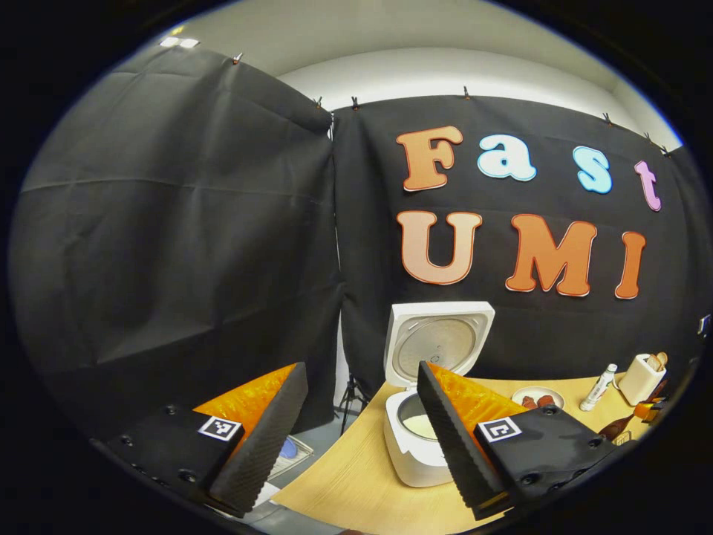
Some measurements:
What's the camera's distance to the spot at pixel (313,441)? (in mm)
1033 millimetres from the camera.
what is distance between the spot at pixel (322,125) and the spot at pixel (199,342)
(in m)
Around 1.153 metres.
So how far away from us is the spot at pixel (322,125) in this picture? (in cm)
The camera is 97.3 centimetres from the spot at pixel (322,125).
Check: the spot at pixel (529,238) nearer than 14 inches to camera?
no
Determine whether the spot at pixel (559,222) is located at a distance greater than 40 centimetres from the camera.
yes
